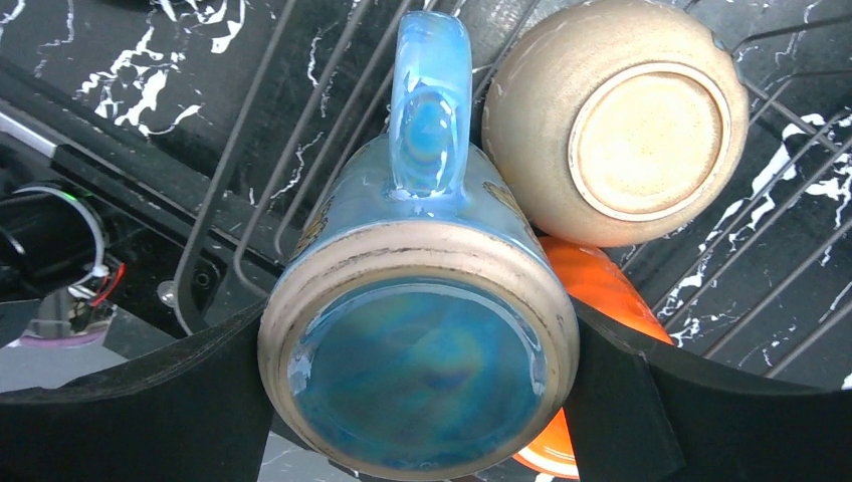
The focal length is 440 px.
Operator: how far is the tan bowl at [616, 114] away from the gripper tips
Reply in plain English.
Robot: That's about 9.7 cm.
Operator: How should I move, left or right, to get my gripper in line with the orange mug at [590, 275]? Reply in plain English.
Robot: Easy: right.
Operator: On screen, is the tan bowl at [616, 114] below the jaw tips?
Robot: No.
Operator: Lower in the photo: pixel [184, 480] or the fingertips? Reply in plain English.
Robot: In the photo, pixel [184, 480] appears lower than the fingertips.
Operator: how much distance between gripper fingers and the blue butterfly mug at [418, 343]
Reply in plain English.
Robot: roughly 5.2 cm
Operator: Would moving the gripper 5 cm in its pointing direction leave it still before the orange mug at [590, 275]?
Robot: No.
